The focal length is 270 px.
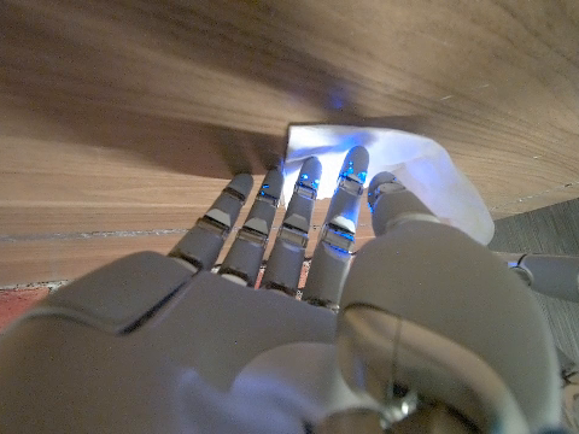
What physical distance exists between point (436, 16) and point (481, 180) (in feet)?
0.712

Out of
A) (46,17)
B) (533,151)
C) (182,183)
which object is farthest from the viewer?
(533,151)

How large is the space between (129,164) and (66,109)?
0.038 meters

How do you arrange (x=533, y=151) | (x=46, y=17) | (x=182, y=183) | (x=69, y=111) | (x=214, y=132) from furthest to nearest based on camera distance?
1. (x=533, y=151)
2. (x=182, y=183)
3. (x=214, y=132)
4. (x=69, y=111)
5. (x=46, y=17)

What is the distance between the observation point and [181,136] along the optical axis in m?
0.122

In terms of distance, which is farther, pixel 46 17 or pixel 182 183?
pixel 182 183

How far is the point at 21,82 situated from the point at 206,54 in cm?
5.6

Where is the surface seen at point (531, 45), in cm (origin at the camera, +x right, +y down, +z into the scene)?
(9.4, -6.2, 10.3)

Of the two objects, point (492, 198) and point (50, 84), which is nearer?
point (50, 84)

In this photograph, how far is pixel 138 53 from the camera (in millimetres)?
83

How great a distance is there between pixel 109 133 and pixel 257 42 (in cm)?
7.1

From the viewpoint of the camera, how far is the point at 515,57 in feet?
0.353

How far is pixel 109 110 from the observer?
101mm

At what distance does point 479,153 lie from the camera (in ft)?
0.629

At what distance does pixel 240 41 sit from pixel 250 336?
0.078 meters

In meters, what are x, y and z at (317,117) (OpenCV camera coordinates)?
(0.013, -0.042, 0.123)

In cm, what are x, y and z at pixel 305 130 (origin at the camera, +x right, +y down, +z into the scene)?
(0.8, -3.8, 12.8)

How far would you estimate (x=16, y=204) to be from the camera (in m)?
0.153

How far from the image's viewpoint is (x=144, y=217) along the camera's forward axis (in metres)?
0.199

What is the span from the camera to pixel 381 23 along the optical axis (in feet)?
0.278

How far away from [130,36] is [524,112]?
0.190 meters

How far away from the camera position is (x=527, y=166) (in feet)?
0.775

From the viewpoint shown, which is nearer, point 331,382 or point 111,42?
point 331,382
